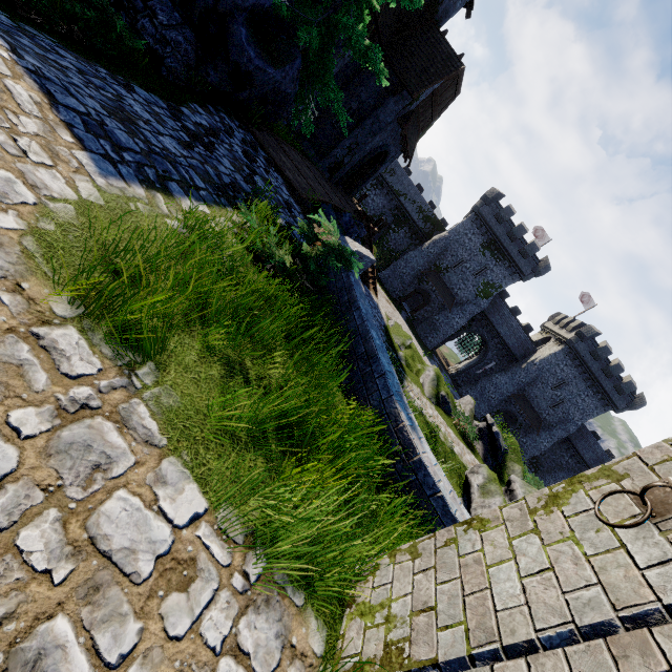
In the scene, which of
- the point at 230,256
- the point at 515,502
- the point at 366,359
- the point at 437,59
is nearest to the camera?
the point at 515,502

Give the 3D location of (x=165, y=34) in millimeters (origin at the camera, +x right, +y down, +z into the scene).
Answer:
(-3930, -6952, 7738)

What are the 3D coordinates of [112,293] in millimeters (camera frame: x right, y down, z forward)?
(-1542, -294, 2322)

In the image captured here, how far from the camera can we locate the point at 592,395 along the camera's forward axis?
41625 millimetres

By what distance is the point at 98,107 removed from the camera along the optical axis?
403 centimetres

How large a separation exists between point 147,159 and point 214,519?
4174 millimetres

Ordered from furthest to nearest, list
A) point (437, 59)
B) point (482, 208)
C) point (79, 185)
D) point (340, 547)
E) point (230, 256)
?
point (482, 208)
point (437, 59)
point (230, 256)
point (79, 185)
point (340, 547)

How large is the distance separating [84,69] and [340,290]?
5151 millimetres

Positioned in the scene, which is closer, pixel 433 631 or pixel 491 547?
pixel 433 631

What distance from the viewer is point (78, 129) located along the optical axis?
3346mm

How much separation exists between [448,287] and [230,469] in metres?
44.1

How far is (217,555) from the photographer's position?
2.04 m

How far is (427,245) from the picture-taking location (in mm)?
42406

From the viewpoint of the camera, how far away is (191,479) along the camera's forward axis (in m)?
2.20

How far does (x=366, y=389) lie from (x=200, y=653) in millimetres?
3452

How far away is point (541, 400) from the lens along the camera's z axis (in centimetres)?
4331

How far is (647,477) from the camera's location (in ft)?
6.51

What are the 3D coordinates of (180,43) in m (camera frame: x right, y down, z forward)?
(-3.63, -6.81, 7.83)

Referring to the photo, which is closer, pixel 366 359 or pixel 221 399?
pixel 221 399

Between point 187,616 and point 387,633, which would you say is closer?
point 187,616

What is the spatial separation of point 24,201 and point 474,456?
59.8ft

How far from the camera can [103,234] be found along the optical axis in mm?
2822

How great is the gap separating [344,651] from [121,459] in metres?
1.93
